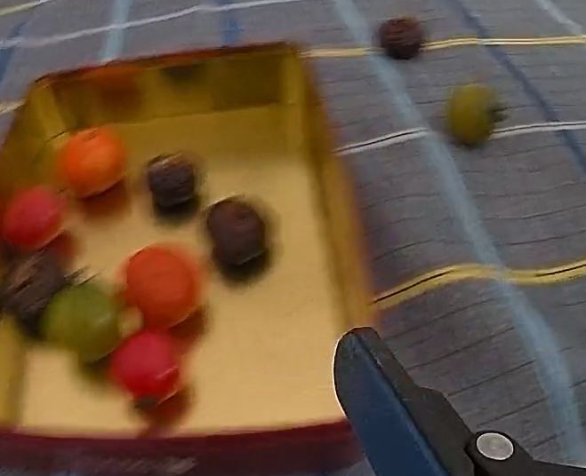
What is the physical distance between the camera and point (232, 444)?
0.557 ft

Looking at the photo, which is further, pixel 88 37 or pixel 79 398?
pixel 88 37

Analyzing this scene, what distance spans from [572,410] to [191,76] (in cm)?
28.6

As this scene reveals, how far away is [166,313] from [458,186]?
177 mm

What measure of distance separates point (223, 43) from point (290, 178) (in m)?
0.171

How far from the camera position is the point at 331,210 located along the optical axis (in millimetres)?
286

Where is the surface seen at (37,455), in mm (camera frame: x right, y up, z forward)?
(-90, -85, 179)

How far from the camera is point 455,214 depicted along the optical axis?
0.951ft

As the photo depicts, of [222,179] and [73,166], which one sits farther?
[222,179]

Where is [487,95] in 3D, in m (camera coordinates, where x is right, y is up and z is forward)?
(0.123, 0.081, 0.313)

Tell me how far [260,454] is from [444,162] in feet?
0.676

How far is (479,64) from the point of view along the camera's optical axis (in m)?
0.389

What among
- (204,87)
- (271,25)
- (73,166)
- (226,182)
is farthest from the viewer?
(271,25)

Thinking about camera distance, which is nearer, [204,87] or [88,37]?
[204,87]

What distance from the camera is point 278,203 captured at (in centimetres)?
30.0

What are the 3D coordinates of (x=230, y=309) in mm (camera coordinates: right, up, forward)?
(-29, -34, 257)

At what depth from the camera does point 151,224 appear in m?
0.292

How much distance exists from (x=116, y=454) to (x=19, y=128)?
206 millimetres

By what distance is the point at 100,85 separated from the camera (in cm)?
32.3

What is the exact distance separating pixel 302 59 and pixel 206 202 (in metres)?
0.102

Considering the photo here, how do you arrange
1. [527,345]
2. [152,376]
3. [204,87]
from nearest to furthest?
[152,376] < [527,345] < [204,87]

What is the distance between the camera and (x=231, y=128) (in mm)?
342

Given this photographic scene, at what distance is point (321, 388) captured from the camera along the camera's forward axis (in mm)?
229
